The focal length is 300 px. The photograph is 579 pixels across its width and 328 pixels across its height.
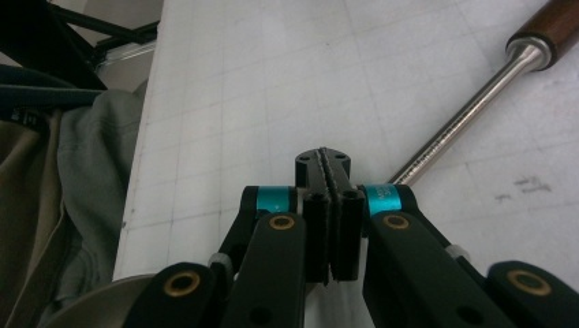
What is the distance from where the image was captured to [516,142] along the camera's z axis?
0.10 metres

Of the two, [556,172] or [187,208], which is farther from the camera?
[187,208]

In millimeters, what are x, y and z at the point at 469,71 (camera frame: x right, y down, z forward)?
(73, -37, 119)

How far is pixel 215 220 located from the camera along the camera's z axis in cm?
12.3

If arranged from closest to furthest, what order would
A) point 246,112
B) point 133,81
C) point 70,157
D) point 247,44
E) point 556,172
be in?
point 556,172 → point 246,112 → point 247,44 → point 70,157 → point 133,81

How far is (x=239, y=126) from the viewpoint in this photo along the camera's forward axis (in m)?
0.14

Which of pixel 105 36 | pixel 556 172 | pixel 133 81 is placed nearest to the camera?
pixel 556 172

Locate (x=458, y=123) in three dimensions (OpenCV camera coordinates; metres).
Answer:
(0.062, -0.015, 0.108)

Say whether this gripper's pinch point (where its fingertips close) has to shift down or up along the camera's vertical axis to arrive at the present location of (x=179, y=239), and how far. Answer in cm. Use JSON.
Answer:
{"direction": "down", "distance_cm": 2.4}

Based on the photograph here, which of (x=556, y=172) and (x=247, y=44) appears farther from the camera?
(x=247, y=44)

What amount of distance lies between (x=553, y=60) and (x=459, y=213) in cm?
6.6

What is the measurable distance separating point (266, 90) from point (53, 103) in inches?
10.45

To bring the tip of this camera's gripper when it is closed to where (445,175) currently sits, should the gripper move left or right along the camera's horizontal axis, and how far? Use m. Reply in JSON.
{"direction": "right", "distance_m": 0.046}

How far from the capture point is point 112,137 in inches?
9.66

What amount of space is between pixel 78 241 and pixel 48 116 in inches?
5.75

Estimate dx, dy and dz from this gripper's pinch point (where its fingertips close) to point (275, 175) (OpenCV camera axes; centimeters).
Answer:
(-1.5, -0.3, 1.2)

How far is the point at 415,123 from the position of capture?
0.12 meters

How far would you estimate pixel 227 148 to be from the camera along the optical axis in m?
0.14

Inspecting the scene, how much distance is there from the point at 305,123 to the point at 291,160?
0.061 ft

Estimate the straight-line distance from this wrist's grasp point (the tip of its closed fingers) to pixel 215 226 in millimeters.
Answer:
45

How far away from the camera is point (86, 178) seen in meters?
0.22

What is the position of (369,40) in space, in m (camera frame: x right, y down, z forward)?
(0.038, -0.059, 0.142)

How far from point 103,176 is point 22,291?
8.4cm

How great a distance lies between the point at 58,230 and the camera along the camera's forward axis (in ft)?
0.69

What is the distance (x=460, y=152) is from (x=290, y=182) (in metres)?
0.06

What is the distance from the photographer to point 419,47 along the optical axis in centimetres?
13.1

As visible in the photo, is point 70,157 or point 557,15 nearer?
point 557,15
